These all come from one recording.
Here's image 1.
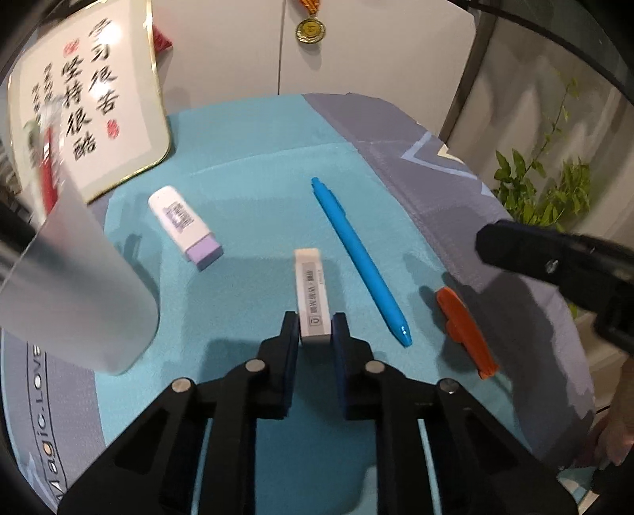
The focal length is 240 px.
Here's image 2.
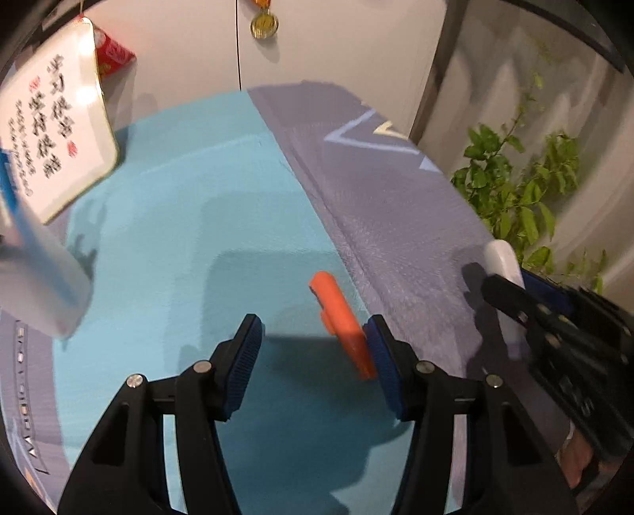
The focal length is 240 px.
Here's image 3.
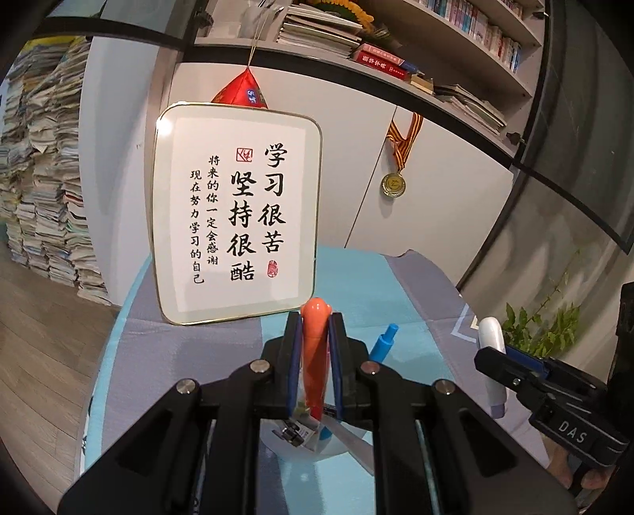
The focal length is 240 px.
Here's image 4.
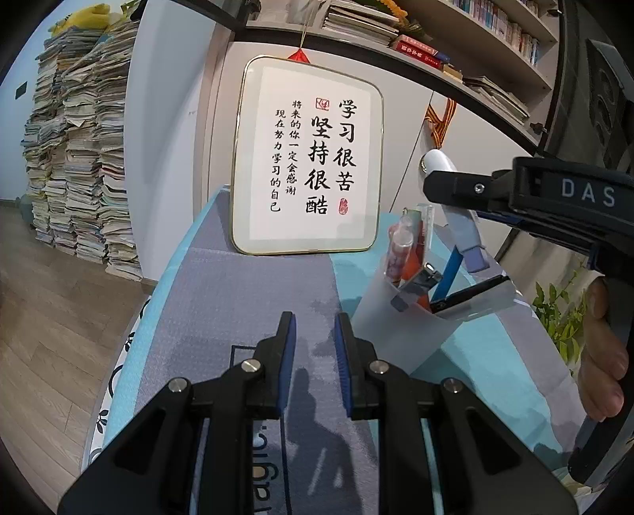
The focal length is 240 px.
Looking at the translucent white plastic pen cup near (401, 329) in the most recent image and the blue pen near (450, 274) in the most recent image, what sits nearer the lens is the translucent white plastic pen cup.
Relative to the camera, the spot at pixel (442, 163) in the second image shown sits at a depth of 736 mm.
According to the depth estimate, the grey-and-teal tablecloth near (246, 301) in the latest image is 212 mm from the camera.
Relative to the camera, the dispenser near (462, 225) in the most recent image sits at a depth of 112 mm.
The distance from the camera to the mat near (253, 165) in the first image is 200 mm.
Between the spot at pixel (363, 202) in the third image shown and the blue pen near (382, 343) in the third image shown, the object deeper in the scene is the spot at pixel (363, 202) in the third image shown.
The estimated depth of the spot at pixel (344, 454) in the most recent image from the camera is 123 mm.
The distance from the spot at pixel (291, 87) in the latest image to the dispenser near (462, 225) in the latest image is 244 mm.
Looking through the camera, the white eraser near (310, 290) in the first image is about 128 mm away.
